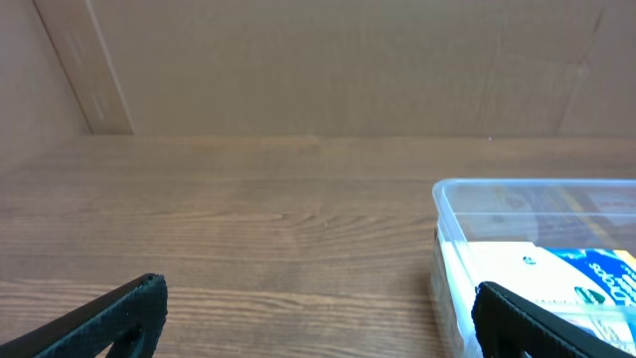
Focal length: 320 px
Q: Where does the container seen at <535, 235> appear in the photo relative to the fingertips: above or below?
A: above
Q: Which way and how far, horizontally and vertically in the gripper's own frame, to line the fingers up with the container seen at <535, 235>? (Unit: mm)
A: right 202, then down 106
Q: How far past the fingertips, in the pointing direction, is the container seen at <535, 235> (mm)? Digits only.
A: 176
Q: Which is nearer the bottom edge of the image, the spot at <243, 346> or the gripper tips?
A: the spot at <243, 346>
